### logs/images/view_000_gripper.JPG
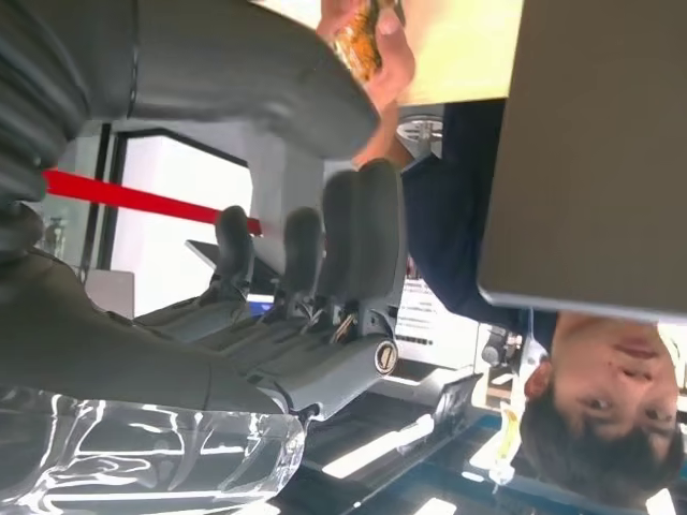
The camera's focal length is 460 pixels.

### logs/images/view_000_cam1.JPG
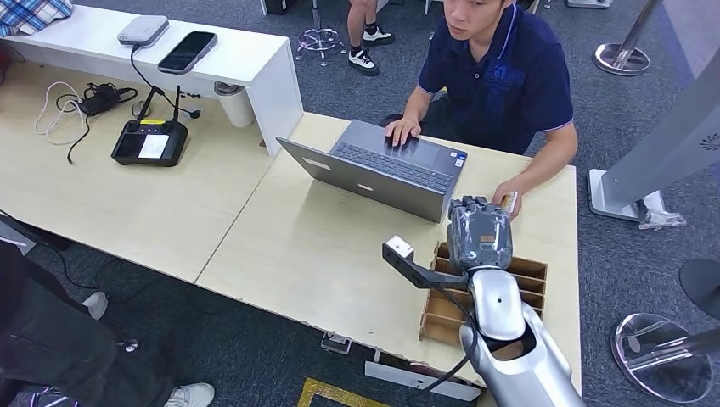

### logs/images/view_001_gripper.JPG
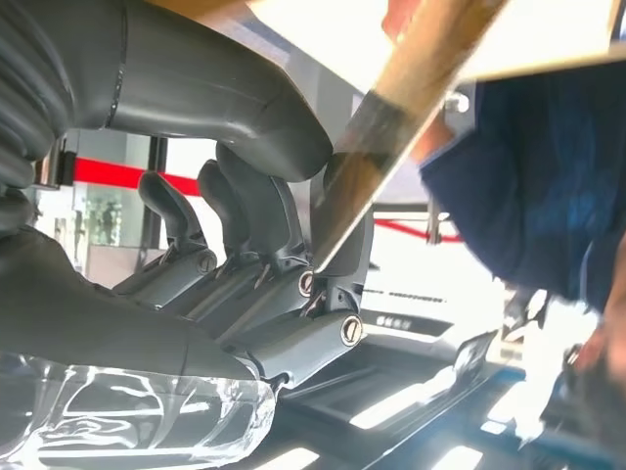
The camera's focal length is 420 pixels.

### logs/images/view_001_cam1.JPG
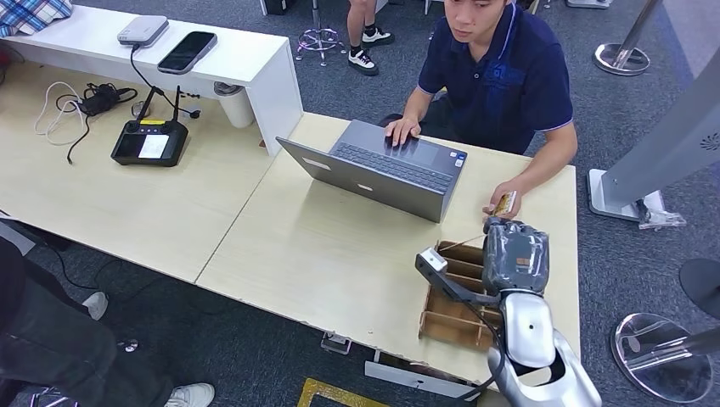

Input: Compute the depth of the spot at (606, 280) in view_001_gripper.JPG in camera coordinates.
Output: Close to 534 mm.
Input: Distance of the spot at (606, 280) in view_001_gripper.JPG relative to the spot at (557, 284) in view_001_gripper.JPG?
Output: I'd say 58 mm.
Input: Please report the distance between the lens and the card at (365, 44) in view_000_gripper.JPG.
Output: 354 mm from the camera.
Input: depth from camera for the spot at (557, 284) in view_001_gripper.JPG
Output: Roughly 569 mm from the viewpoint.
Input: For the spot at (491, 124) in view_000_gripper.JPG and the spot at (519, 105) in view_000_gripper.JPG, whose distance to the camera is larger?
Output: The spot at (491, 124) in view_000_gripper.JPG is deeper.
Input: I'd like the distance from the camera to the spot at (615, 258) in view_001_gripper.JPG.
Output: Maybe 537 mm.
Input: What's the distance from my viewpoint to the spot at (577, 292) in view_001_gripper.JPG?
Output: Approximately 557 mm.
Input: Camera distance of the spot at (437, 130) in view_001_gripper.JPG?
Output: 588 mm.
